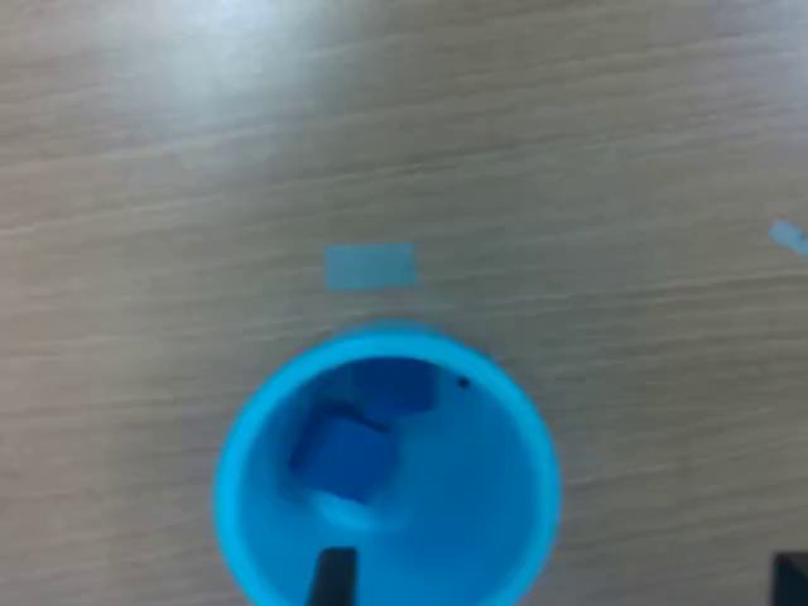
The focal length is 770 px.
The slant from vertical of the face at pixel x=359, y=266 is 90°.
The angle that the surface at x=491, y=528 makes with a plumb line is 3°.
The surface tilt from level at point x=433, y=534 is 82°.
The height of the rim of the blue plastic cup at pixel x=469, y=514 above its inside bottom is 7 cm.
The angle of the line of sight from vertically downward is 10°.
